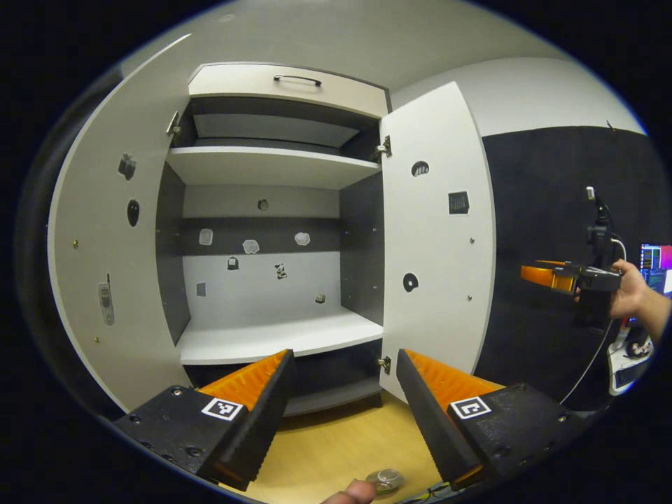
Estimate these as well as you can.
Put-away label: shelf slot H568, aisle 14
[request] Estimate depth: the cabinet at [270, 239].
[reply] The cabinet at [270, 239] lies at roughly 25.2 inches from the camera.
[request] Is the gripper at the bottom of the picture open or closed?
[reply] The gripper is open, with a wide gap between its jaws.
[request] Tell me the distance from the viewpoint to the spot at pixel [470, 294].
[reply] From where the picture was taken, the spot at pixel [470, 294] is about 11.2 inches away.
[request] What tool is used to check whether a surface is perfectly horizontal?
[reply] A spirit level
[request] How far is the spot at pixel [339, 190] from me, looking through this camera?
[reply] The estimated depth of the spot at pixel [339, 190] from the camera is 28.5 inches.
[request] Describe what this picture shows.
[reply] A gripper with orange and black jaws faces an open white and grey cabinet with stickers on it, while a hand on the right holds another orange and black device.
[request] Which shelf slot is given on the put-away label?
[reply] The shelf slot is H568.
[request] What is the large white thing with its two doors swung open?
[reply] It is a cabinet with shelves inside.
